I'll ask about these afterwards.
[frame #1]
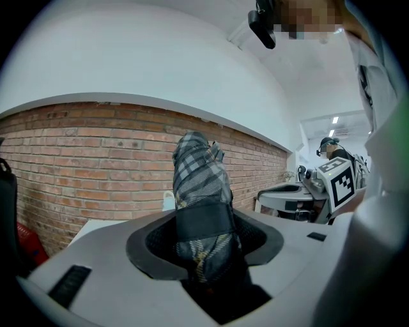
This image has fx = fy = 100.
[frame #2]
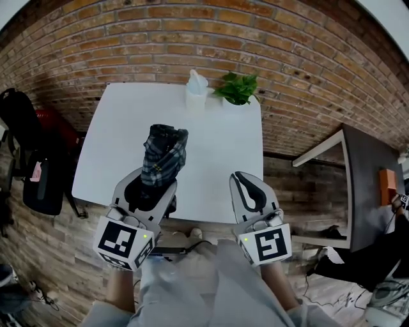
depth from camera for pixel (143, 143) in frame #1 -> Approx. 514 millimeters.
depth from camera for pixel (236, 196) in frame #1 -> Approx. 899 millimeters.
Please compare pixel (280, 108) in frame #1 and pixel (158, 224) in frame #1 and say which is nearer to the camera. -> Pixel (158, 224) in frame #1.
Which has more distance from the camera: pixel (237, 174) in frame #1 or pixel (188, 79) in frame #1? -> Pixel (237, 174) in frame #1.
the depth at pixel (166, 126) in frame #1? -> Approx. 577 millimeters.
